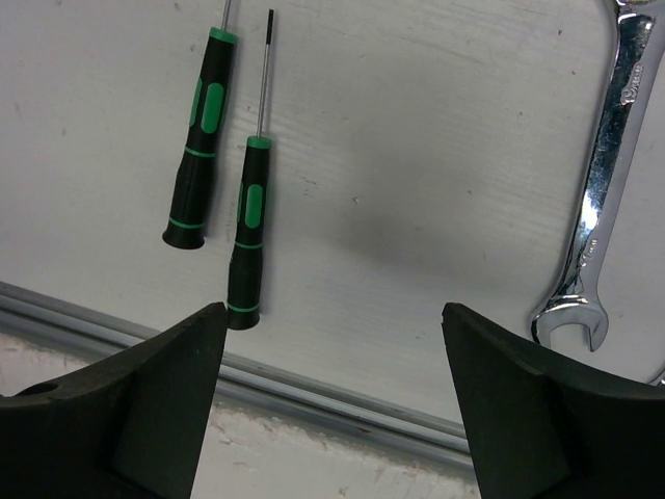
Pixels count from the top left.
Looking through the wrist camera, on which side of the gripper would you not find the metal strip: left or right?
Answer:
Right.
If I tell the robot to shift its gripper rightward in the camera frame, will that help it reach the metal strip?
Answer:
No.
